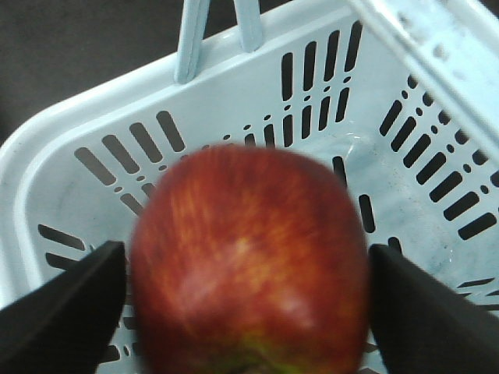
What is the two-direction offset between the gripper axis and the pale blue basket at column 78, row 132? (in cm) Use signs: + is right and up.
-9, 2
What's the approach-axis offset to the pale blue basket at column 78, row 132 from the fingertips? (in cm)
9
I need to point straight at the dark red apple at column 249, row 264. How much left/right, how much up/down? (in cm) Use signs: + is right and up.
0, 2
